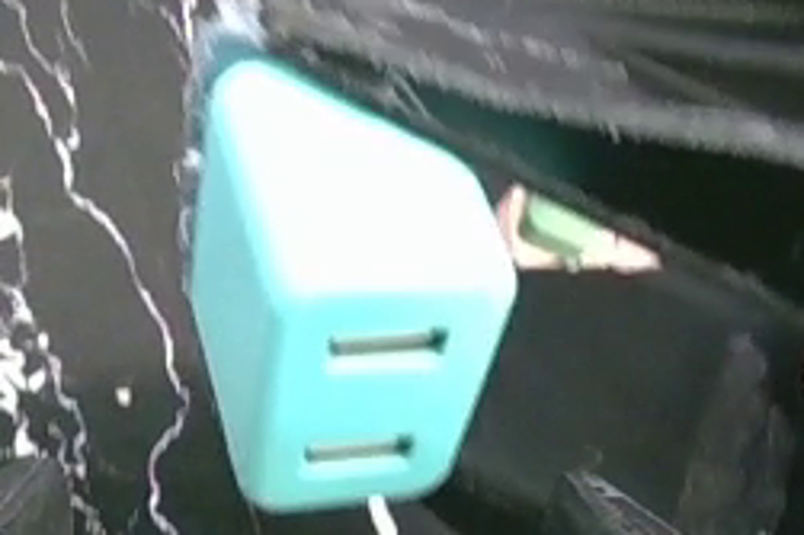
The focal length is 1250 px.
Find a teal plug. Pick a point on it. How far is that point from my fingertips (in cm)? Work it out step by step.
Where the fingertips would meet: at (309, 516), depth: about 14.9 cm
Teal plug: at (337, 296), depth: about 11.8 cm
Forward = object depth - fingertip depth = 11.8 - 14.9 = -3.1 cm
Right of the fingertips: about 0.3 cm
Down from the fingertips: about -2.5 cm
Straight-line distance = sqrt(forward^2 + right^2 + down^2) = sqrt((-3.1)^2 + 0.3^2 + (-2.5)^2) = 4.0 cm
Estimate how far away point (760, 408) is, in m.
0.179
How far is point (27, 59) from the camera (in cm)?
46.3
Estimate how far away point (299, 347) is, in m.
0.121
